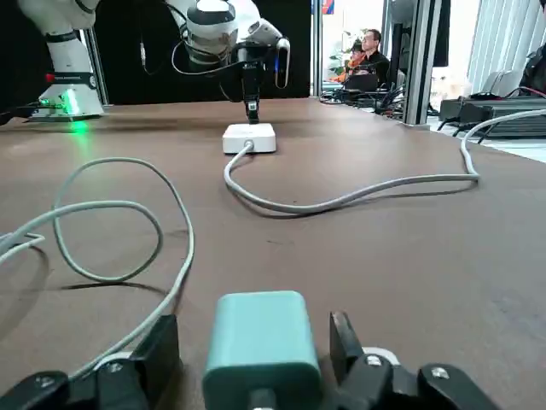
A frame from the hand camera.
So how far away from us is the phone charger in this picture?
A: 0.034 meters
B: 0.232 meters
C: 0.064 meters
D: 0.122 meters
D: 0.122 meters
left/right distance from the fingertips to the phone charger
right: 0.005 meters
